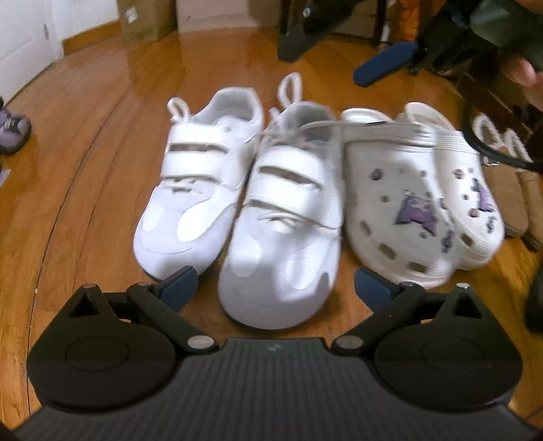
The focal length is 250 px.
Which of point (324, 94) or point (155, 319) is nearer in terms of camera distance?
point (155, 319)

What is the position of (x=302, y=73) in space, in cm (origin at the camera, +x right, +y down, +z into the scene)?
(7.2, -36.2, 59.2)

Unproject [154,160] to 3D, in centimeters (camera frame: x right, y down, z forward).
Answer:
(-18.3, -7.7, 35.0)

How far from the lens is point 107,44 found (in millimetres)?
919

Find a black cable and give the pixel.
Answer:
[489, 149]

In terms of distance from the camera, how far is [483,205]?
184 mm

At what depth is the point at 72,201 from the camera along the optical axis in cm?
29.2

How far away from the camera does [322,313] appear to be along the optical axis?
0.218 metres

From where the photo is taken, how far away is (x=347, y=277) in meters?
0.241

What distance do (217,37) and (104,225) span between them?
2.914 feet

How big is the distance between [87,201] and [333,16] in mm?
369

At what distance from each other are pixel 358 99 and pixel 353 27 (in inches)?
28.18

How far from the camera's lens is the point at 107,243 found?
0.258 metres

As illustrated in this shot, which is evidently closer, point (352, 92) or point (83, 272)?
point (83, 272)

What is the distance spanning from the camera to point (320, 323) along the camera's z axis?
212 mm

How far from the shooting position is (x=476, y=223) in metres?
0.178

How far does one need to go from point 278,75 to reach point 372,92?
0.239 m

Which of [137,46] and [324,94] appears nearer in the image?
[324,94]

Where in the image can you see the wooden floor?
[85, 170]
